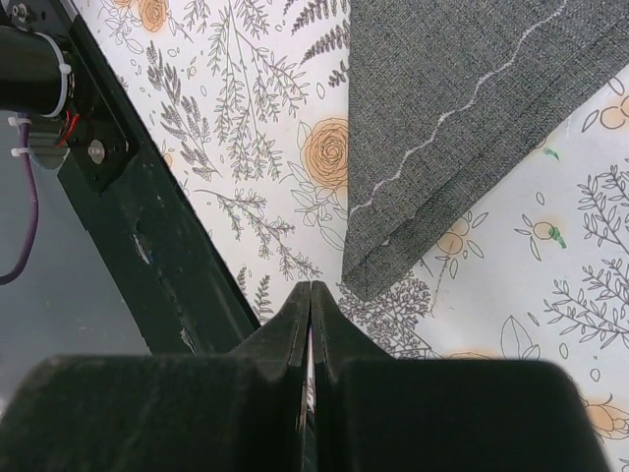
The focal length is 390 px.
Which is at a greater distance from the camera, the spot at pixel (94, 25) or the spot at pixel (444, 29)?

spot at pixel (94, 25)

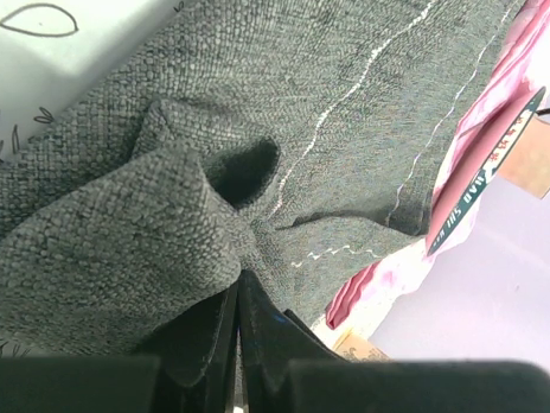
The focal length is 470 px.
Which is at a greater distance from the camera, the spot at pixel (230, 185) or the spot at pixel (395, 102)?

spot at pixel (395, 102)

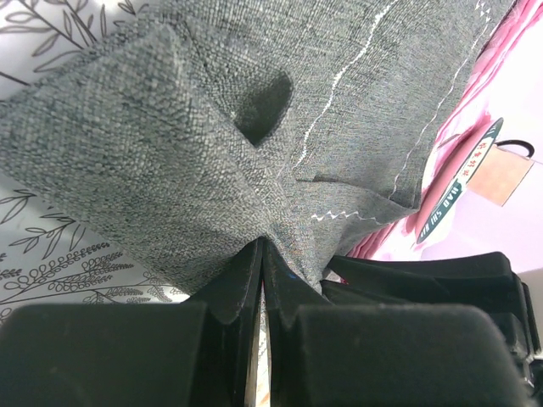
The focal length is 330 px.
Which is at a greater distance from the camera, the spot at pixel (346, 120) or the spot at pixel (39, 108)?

spot at pixel (346, 120)

